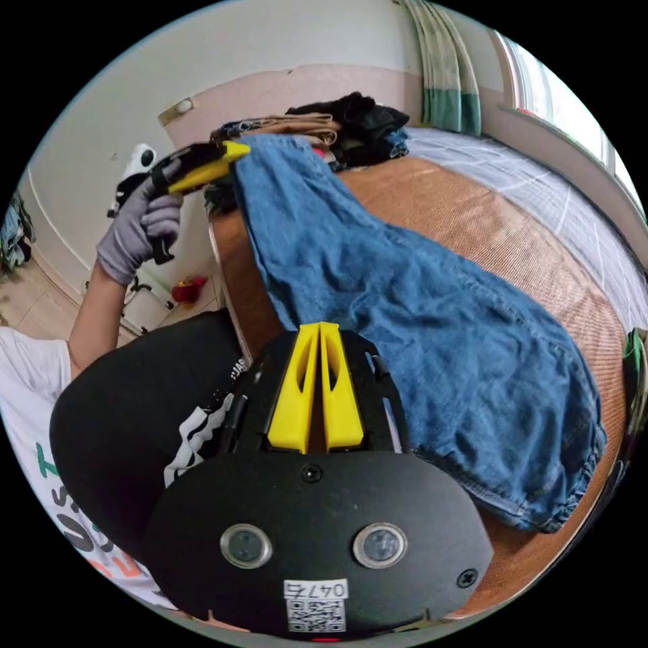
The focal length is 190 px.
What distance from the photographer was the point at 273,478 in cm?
4.3

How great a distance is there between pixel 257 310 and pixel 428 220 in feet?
1.194

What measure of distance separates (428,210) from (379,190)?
0.487 feet

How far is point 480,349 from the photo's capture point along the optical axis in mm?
162

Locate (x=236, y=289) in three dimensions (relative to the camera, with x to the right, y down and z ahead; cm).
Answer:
(-15.9, -6.9, 31.1)

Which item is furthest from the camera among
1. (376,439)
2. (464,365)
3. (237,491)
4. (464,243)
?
(464,243)

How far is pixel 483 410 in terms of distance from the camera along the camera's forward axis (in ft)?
0.458

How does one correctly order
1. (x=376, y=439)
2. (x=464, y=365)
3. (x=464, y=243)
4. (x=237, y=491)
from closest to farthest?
1. (x=237, y=491)
2. (x=376, y=439)
3. (x=464, y=365)
4. (x=464, y=243)

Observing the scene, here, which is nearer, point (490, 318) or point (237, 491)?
point (237, 491)

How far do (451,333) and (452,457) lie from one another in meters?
0.126

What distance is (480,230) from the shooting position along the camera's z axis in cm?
27.6

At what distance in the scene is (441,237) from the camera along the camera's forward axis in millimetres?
281

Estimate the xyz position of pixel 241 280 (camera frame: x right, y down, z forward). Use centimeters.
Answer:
(-15.3, -8.8, 31.8)

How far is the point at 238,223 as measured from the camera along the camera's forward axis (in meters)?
0.430

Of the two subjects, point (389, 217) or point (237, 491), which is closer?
point (237, 491)

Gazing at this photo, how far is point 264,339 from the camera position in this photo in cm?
25.2

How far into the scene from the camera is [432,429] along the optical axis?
0.148 meters

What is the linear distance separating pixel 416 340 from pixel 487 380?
0.091 metres

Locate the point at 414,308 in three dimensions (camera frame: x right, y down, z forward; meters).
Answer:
(0.097, -0.023, 0.195)

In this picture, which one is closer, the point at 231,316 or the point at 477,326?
the point at 477,326

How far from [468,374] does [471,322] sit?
59mm

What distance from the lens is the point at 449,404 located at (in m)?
0.153

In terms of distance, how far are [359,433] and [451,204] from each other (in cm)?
50.8
